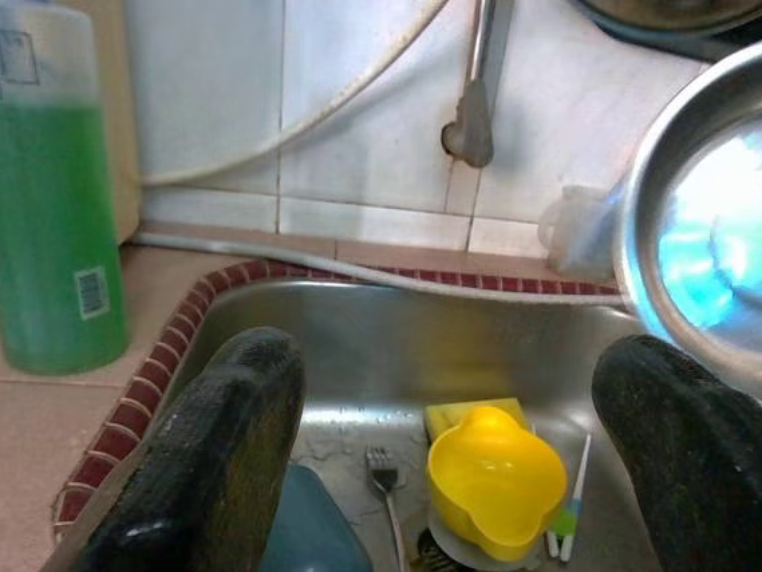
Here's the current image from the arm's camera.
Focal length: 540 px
Operator: 22 cm wide hole, the yellow cup pass or not
Answer in JSON.
Robot: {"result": true}
Operator: In this picture, how far from the camera is the fork? (in cm) Answer in JSON.
Robot: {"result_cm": 43.7}
Operator: What is the direct line distance between the yellow cup and the teal mug? (in cm) Answer in JSON.
Robot: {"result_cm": 16.9}
